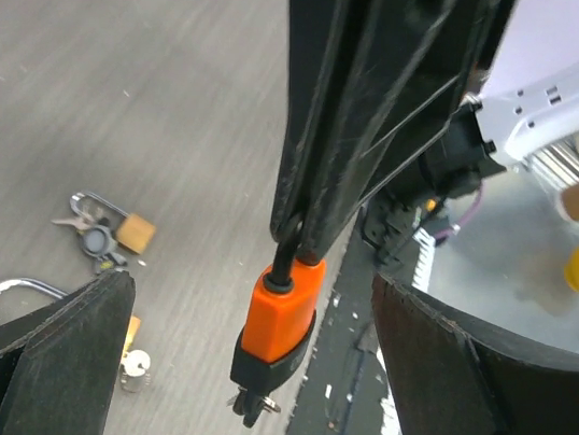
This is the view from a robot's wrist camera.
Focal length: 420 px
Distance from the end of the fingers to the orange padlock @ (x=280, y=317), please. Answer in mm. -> 18 millimetres.
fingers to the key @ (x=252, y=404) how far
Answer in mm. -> 53 millimetres.
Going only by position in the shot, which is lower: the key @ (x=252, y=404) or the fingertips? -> The key @ (x=252, y=404).
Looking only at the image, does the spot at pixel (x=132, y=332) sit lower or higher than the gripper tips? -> Lower.
